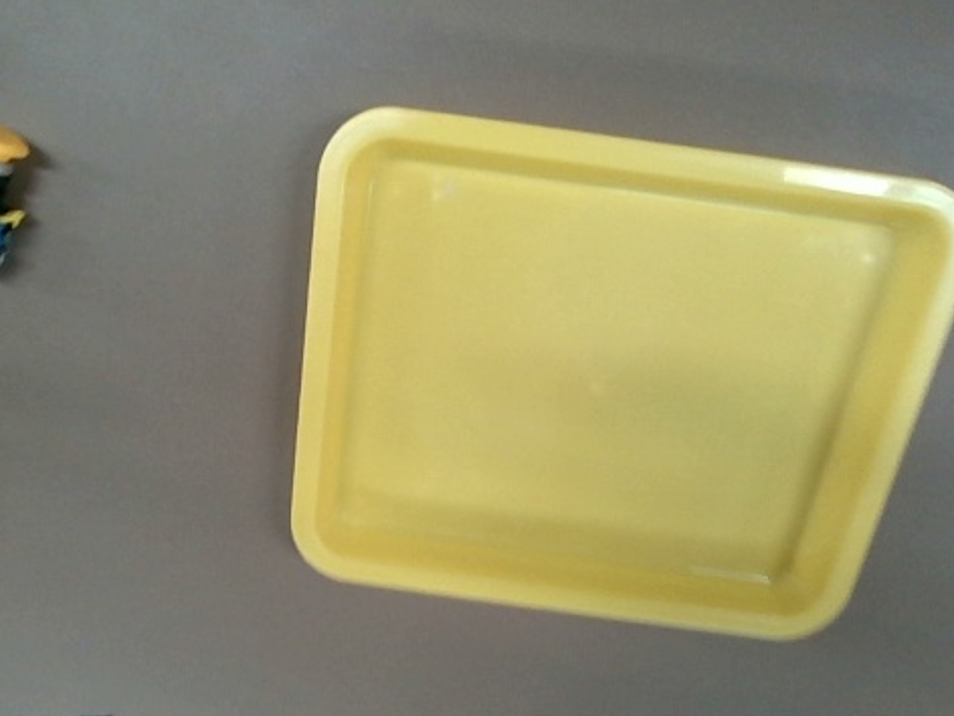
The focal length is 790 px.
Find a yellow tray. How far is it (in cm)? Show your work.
Pixel: (617, 377)
Edges: (305, 335), (914, 418)
Size in pixels = √((914 − 305)² + (418 − 335)²) = 615 px
Real size ≈ 33.3 cm
Depth = focal length × real size ÷ size in pixels = 790 × 33.3 ÷ 615 = 42.8 cm
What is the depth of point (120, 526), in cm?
49.9
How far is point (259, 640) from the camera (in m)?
0.521
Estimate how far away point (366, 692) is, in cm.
53.0
